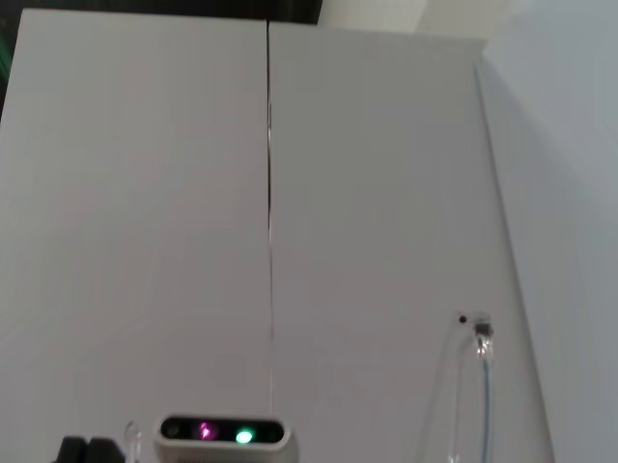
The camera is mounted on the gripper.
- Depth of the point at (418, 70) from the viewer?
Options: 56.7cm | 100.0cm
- 100.0cm
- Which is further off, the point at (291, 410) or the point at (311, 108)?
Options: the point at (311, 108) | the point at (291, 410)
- the point at (311, 108)
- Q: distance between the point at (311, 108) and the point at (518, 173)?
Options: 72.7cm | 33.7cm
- 33.7cm
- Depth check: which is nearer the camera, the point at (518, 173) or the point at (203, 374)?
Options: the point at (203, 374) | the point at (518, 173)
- the point at (203, 374)
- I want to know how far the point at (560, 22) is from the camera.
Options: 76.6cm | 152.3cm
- 76.6cm
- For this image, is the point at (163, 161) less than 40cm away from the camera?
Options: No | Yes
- No
